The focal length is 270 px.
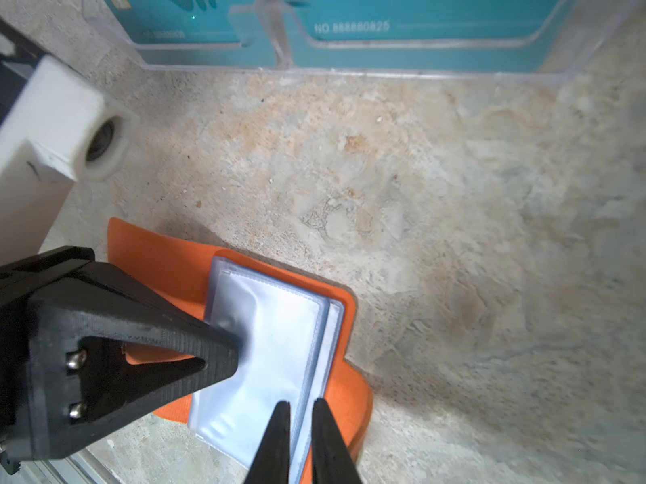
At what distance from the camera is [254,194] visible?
13.5cm

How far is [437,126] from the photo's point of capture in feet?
0.356

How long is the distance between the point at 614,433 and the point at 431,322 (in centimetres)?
6.2

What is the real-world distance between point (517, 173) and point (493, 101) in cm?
2.5

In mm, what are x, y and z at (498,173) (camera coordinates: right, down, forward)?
(60, -22, 103)

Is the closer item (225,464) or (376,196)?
(376,196)

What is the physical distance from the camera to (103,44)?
0.165m

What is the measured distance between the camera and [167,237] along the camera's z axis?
14.8 cm

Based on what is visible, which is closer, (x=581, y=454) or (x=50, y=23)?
(x=581, y=454)

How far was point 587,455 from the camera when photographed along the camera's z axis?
0.320 ft

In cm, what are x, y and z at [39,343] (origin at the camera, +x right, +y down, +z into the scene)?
(-9.8, 3.2, 8.2)

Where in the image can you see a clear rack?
[425, 69]

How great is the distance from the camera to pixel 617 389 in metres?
0.095

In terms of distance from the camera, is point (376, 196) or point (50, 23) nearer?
point (376, 196)

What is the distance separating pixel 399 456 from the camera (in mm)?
117

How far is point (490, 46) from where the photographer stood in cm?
9.5

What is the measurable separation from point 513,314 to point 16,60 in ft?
0.592

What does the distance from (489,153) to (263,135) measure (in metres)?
0.093
